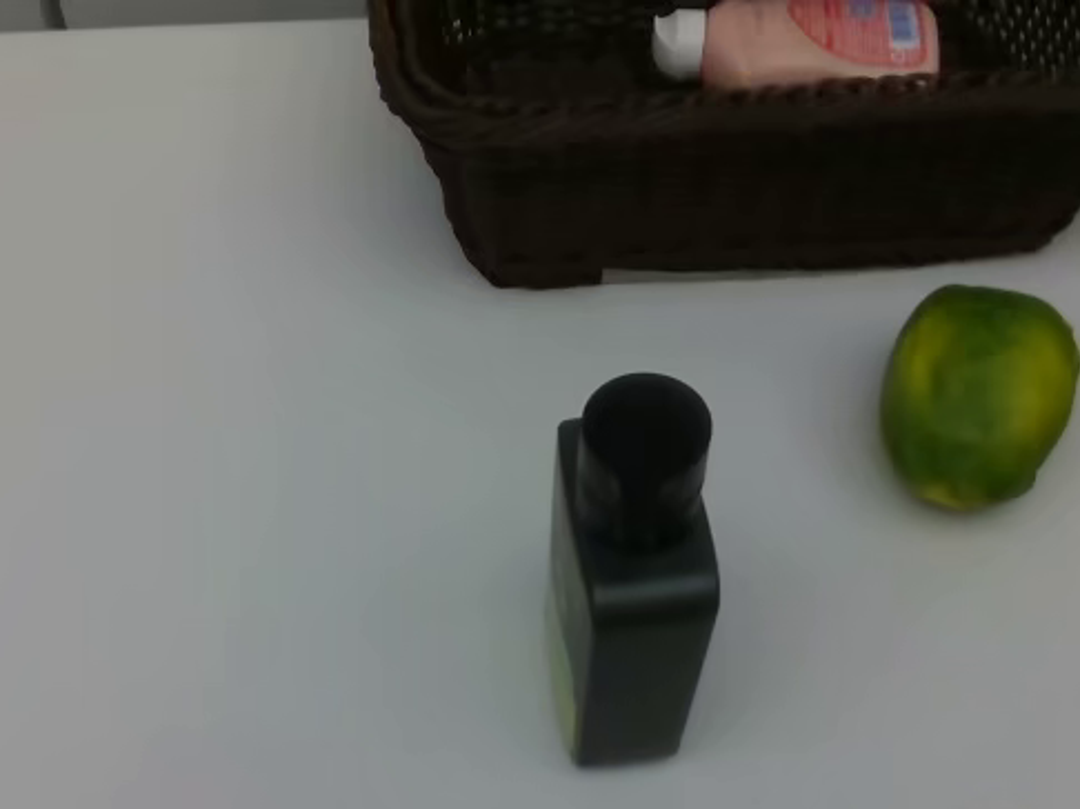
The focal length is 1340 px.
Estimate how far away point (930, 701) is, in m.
0.433
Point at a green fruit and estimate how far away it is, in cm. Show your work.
Position in the image: (983, 372)
Opposite edges: (949, 508), (1003, 292)
Size in the image = √((1003 - 949)² + (508 - 292)²) = 223 px
Physical size ≈ 7.5 cm
Depth = focal length × physical size / size in the image = 1340 × 7.5 / 223 = 45.1 cm
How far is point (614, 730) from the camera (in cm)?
39.6
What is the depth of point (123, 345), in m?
0.524
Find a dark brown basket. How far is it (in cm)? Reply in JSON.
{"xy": [583, 165], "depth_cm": 46.5}
